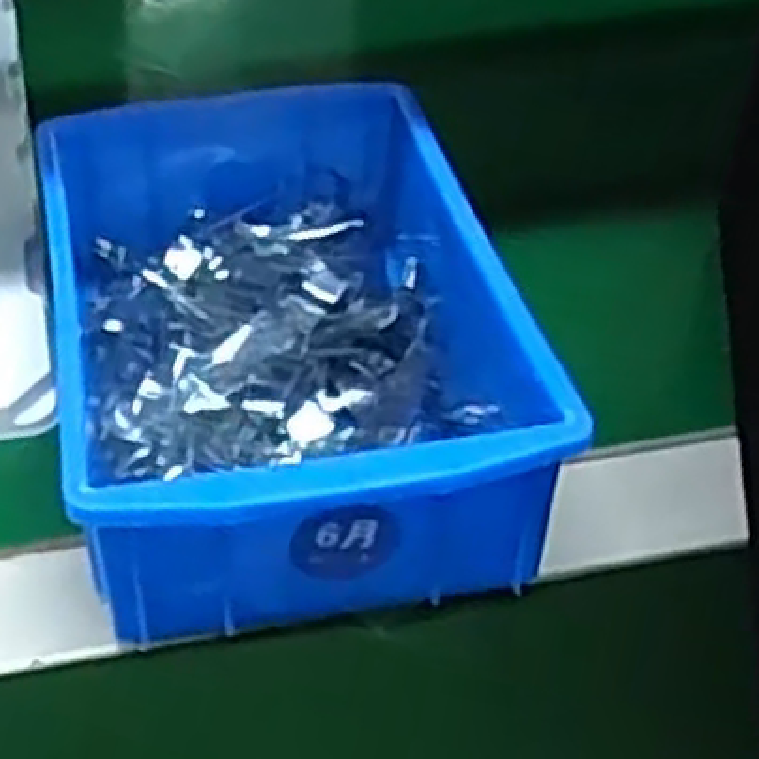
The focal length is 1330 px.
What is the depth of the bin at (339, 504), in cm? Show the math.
Edges: (306, 85), (306, 620)
True size ~ 16.8 cm
Size in the image = 620 - 85 = 535 px
Depth = focal length * true size / size in the image = 1330 * 16.8 / 535 = 41.8 cm
